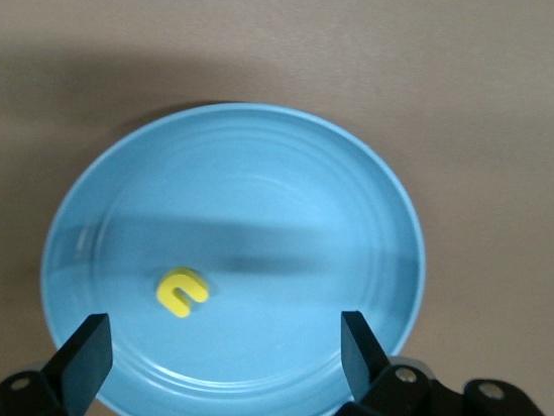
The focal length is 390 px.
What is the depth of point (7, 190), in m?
0.20
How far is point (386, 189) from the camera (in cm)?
20.0
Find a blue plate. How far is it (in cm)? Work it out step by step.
Pixel: (260, 198)
Opposite edges: (43, 259), (423, 259)
Size in the image = 423 - 43 = 380 px
True size ≈ 19.0 cm
Depth = focal length * true size / size in the image = 390 * 19.0 / 380 = 19.5 cm
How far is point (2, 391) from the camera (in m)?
0.10
